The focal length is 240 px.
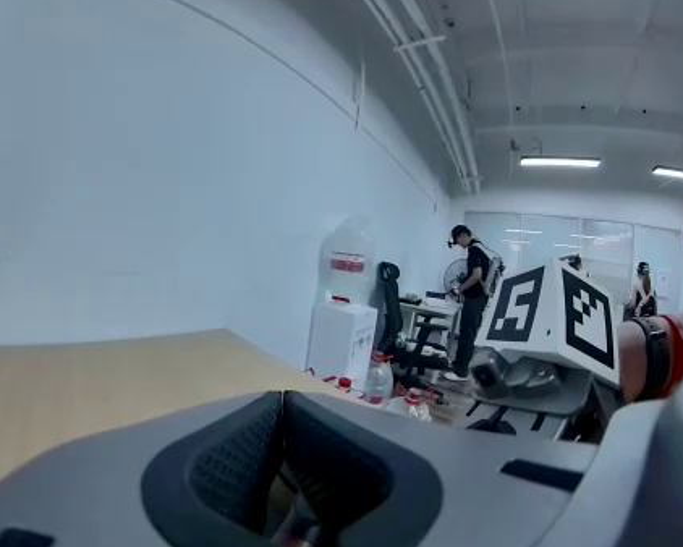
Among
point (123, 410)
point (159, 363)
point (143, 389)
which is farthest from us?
point (159, 363)

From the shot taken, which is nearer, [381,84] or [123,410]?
[123,410]

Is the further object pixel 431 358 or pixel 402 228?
pixel 402 228

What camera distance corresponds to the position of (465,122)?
116.65 inches

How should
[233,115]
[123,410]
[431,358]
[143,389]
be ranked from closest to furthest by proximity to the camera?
[123,410], [143,389], [233,115], [431,358]

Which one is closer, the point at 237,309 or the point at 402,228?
the point at 237,309

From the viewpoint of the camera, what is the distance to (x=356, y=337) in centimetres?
167.4

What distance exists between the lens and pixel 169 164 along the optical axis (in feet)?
2.622

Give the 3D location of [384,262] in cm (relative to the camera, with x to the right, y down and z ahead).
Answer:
(46.3, -11.3, 266.6)

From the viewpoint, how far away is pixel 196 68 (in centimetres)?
82.6

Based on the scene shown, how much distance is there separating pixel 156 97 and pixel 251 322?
3.949ft

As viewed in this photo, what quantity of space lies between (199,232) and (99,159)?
20.16 inches

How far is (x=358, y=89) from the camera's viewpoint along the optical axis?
6.827ft

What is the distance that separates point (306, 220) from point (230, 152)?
0.658m

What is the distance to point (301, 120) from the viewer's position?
4.794 feet

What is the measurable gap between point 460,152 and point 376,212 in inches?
104.46

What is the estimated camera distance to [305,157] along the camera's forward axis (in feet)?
4.975

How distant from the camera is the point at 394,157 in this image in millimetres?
2774

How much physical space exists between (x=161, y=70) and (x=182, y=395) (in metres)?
1.284

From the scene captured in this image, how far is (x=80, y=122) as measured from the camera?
47.3cm

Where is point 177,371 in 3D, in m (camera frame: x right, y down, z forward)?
(-0.462, 0.291, 0.572)

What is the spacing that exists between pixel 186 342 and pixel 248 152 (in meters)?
0.987

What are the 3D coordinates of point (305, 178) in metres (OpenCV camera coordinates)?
(-0.223, -0.623, 1.527)
